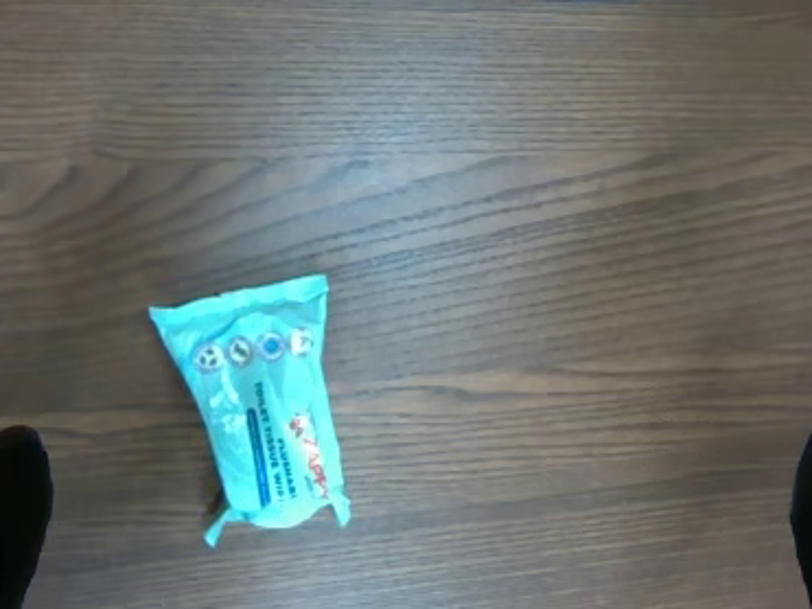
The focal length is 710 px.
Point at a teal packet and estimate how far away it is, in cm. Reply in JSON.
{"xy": [244, 336], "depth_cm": 35.0}
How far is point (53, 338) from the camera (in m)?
0.350
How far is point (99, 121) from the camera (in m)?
0.359
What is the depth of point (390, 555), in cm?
38.2
